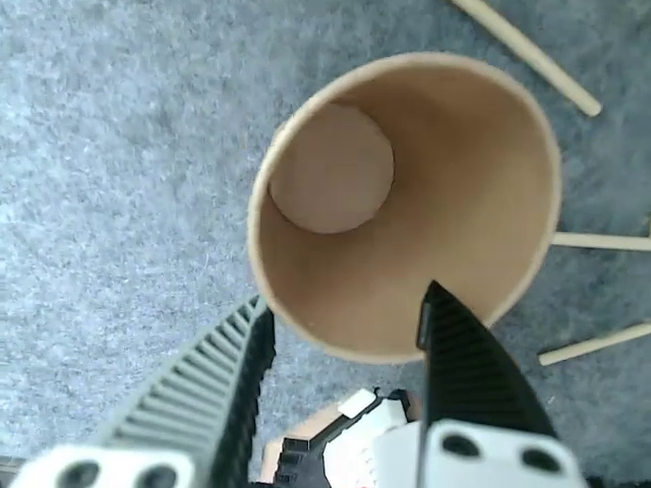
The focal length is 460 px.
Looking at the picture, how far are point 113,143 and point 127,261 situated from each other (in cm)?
5.2

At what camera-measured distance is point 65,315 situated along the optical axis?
0.701 ft

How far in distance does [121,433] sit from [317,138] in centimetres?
12.1

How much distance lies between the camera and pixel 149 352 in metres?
0.224

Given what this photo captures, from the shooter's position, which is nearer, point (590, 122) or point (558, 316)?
point (590, 122)

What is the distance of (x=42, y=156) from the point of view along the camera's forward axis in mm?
180

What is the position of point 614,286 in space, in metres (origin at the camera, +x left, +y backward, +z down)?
(-0.136, -0.217, 0.019)

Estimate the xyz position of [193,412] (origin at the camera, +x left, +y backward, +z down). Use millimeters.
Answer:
(24, -86, 31)

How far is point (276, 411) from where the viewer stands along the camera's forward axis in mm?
248

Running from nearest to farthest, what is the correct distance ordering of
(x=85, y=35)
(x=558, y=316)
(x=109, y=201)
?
(x=85, y=35) → (x=109, y=201) → (x=558, y=316)

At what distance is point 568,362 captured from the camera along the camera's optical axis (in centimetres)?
23.6

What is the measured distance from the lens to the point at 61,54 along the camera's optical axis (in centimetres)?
16.5

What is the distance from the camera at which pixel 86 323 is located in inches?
8.50

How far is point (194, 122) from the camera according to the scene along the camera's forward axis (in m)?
0.177

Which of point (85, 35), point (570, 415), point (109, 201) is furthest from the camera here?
point (570, 415)

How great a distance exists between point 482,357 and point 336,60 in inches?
4.72

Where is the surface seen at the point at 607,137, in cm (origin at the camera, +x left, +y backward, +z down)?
(-11.4, -18.5, -4.3)

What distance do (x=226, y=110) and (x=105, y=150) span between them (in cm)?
5.1

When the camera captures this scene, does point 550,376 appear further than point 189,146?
Yes

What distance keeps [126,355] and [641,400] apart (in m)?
0.272

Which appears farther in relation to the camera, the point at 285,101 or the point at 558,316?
the point at 558,316

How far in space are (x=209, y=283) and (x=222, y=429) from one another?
0.131 meters

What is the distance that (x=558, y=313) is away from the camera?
0.731 ft
